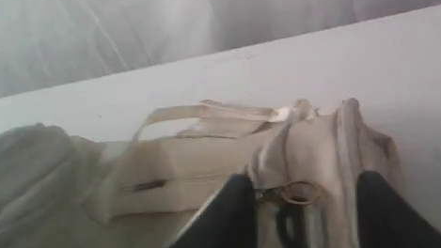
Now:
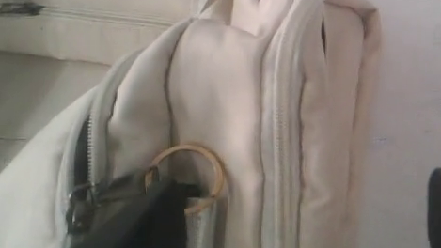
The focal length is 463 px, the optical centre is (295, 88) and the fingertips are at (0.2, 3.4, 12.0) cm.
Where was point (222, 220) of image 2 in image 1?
[324, 212]
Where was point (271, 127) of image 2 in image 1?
[344, 154]
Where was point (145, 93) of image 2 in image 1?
[274, 155]
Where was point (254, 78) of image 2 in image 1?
[332, 133]
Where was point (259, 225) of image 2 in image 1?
[346, 206]
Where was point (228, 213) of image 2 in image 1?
[326, 209]
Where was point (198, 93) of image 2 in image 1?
[302, 152]
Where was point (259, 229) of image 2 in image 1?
[346, 208]
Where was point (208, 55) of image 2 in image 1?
[305, 132]
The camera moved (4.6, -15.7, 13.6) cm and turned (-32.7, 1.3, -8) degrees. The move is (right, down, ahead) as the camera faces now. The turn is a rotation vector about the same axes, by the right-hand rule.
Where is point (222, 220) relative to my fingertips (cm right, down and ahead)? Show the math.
Match in image 1: (324, 212)
Lens distortion: small
Corrected for the turn = (324, 212) rotated by (32.7, -1.3, 8) degrees = (315, -57)
Parallax in y = -57 - 220 = -277 px
Pixels from centre = -57 - 88 = -145 px
Depth = (focal length × move down - pixels from centre × move ahead) / parallax = (463 × (-15.7) - (-145) × 13.6) / (-277) = (-7269.1 - (-1972)) / (-277) = -5297.1 / (-277) = 19.1 cm
Right of the camera = (x - centre x) × depth / focal length = (222 - 295) × 19.1 / 463 = -3.0 cm
Down from the camera = (y - centre y) × depth / focal length = (220 - 88) × 19.1 / 463 = 5.4 cm
Offset = (right, down, depth) - fingertips = (-3.0, 5.4, 19.1) - (0.2, 3.4, 12.0) = (-3.2, 2.0, 7.1) cm
Would closing now pinch that exact spot? no
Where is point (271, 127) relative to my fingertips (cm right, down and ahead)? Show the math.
Match in image 1: (344, 154)
Lens distortion: small
Corrected for the turn = (344, 154) rotated by (32.7, -1.3, 8) degrees = (346, -116)
Parallax in y = -116 - 127 = -243 px
Pixels from centre = -116 - 88 = -204 px
Depth = (focal length × move down - pixels from centre × move ahead) / parallax = (463 × (-15.7) - (-204) × 13.6) / (-243) = (-7269.1 - (-2774.4)) / (-243) = -4494.7 / (-243) = 18.5 cm
Right of the camera = (x - centre x) × depth / focal length = (271 - 295) × 18.5 / 463 = -1.0 cm
Down from the camera = (y - centre y) × depth / focal length = (127 - 88) × 18.5 / 463 = 1.6 cm
Offset = (right, down, depth) - fingertips = (-1.0, 1.6, 18.5) - (0.2, 3.4, 12.0) = (-1.2, -1.8, 6.5) cm
Would closing now pinch that exact spot? no
